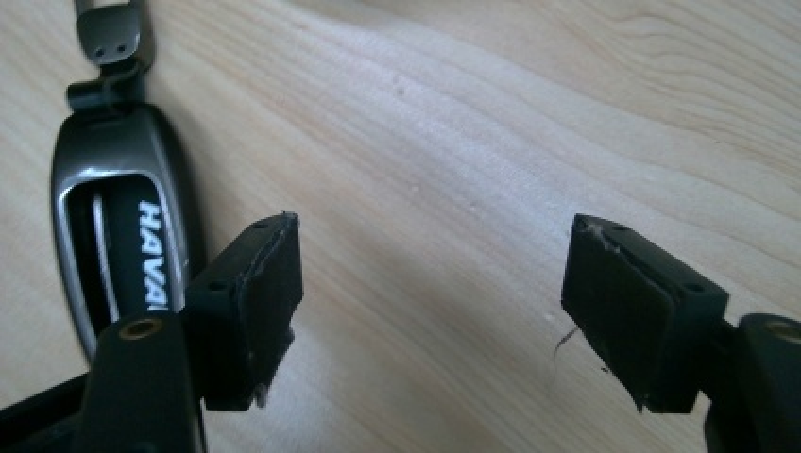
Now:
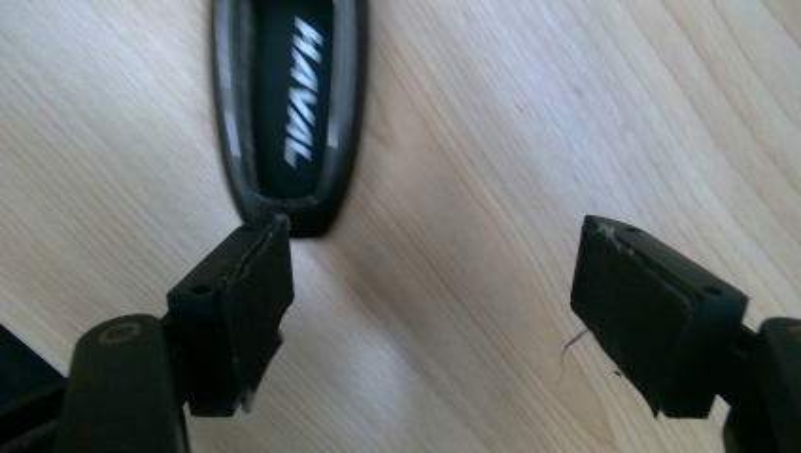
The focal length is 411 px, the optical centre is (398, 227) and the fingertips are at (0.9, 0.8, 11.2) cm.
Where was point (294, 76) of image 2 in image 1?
[144, 250]
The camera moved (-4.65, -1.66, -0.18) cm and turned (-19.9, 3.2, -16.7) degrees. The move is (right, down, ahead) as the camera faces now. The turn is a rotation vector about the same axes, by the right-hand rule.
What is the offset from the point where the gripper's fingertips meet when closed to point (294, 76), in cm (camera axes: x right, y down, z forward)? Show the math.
Match in image 1: (144, 250)
Lens distortion: small
With the camera's turn undone = (144, 250) rotated by (19.9, -3.2, 16.7) degrees = (117, 15)
Parallax in x = 117 − 294 = -177 px
Pixels from centre = 117 − 398 = -281 px
Depth = (focal length × move right − pixels from centre × move ahead) / parallax = (411 × (-4.65) − (-281) × (-0.18)) / (-177) = (-1911.15 − 50.58) / (-177) = -1961.73 / (-177) = 11.1 cm
Right of the camera = (x − centre x) × depth / focal length = (294 − 398) × 11.1 / 411 = -2.8 cm
Down from the camera = (y − centre y) × depth / focal length = (76 − 227) × 11.1 / 411 = -4.1 cm
From the fingertips = (right, down, depth) − fingertips = (-2.8, -4.1, 11.1) − (0.9, 0.8, 11.2) = (-3.7, -4.9, -0.1) cm
Between the fingers? no
